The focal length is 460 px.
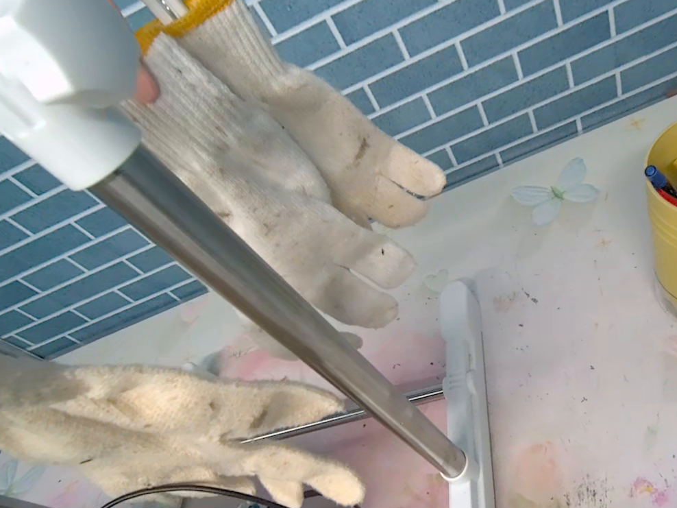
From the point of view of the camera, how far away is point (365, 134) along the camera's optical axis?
268mm

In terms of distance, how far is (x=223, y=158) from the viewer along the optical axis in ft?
0.773

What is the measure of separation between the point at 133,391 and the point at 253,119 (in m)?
0.130

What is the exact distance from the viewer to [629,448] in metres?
0.334

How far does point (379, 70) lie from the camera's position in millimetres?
606

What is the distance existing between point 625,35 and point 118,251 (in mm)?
797

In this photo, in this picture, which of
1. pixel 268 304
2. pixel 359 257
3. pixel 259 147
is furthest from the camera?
pixel 359 257

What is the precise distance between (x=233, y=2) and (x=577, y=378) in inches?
14.97

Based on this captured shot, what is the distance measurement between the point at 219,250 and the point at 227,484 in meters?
0.150

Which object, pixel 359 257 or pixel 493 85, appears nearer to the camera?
pixel 359 257

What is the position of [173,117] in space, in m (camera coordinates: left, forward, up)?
(0.065, 0.226, 0.053)

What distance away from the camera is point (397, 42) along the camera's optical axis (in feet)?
1.904

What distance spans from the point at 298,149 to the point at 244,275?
78mm

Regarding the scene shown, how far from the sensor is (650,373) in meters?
0.356

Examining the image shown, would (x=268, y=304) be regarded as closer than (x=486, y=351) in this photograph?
Yes

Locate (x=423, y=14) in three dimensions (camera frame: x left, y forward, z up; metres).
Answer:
(-0.105, 0.554, 0.264)

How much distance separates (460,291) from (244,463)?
0.286 metres

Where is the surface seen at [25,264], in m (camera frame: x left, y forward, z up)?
(0.447, 0.861, -0.020)

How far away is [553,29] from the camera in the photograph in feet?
1.776

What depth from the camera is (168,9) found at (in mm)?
223

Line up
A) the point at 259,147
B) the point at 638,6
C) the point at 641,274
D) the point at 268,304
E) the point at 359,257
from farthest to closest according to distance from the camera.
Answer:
1. the point at 638,6
2. the point at 641,274
3. the point at 359,257
4. the point at 259,147
5. the point at 268,304

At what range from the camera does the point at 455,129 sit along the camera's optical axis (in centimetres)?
64.9

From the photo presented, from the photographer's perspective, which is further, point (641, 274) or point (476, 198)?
point (476, 198)
